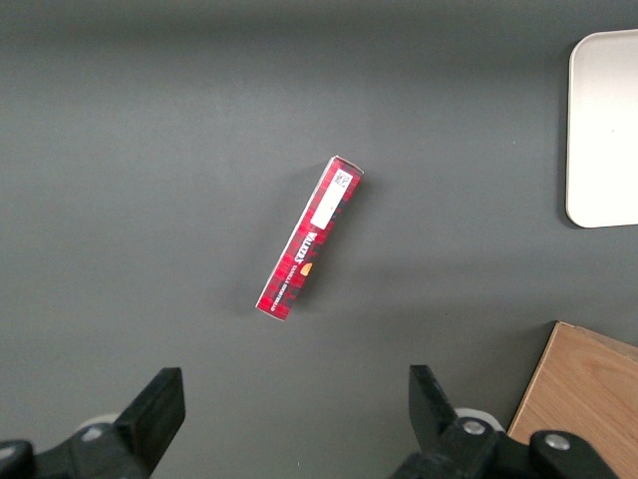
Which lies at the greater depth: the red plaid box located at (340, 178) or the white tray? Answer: white tray
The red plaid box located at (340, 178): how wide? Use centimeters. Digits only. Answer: 3.7
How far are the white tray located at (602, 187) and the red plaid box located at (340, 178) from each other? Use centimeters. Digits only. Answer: 39.5
